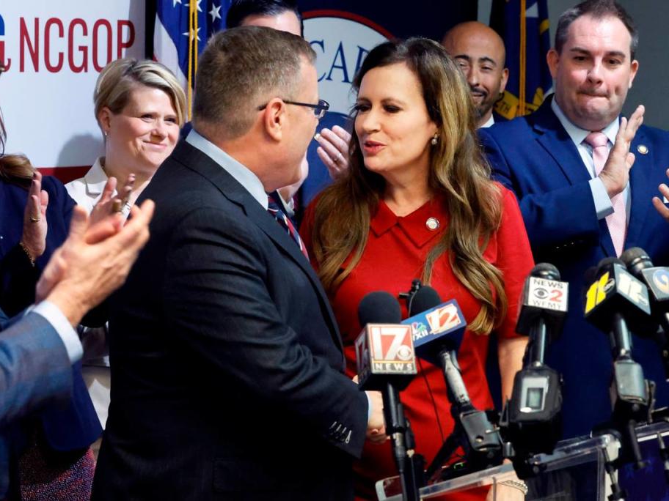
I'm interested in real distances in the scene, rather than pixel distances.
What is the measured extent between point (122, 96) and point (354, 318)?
167cm

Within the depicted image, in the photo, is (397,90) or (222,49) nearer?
(222,49)

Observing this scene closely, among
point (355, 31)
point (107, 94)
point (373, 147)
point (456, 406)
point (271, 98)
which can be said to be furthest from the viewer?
point (355, 31)

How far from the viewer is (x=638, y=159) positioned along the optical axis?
12.1 ft

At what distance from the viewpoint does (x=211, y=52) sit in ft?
8.22

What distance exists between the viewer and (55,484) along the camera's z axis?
3142mm

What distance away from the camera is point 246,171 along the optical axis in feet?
8.03

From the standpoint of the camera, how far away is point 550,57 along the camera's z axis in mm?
3910

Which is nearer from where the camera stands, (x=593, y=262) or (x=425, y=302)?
(x=425, y=302)

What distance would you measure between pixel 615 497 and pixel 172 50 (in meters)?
2.95

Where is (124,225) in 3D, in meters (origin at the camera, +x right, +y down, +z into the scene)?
(-0.39, -0.05, 2.06)

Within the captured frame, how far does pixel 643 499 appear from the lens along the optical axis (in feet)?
8.42

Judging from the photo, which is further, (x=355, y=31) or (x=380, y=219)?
(x=355, y=31)

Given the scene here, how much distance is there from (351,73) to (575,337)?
214 centimetres

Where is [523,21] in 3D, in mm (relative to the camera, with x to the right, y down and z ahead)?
(957, -1162, 5626)

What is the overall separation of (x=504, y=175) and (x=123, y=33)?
178cm

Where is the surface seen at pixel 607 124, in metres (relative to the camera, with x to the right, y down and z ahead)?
(0.92, -0.43, 3.74)

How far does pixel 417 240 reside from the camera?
300 centimetres

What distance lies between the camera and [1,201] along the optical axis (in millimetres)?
3292

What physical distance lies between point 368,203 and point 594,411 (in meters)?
1.07

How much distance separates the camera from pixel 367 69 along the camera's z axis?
124 inches

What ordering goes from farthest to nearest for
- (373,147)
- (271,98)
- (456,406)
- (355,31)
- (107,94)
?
(355,31) → (107,94) → (373,147) → (271,98) → (456,406)

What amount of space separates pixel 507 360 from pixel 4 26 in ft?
7.70
